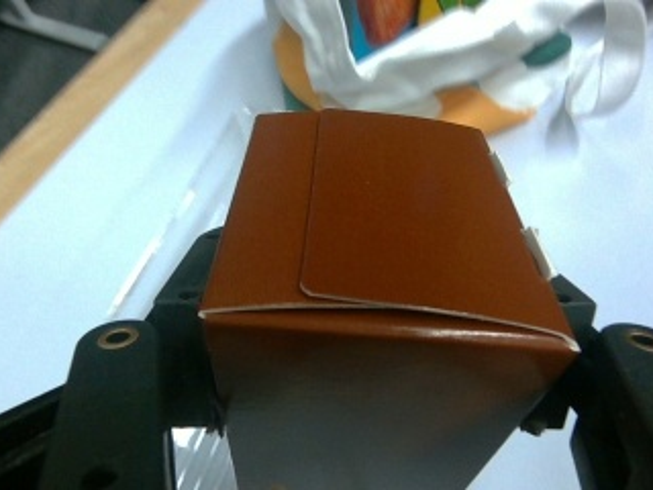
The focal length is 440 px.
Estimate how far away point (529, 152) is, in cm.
33.4
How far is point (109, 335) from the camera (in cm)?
7.2
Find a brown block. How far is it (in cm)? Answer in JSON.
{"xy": [392, 344], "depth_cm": 6.7}
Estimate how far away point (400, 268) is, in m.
0.07
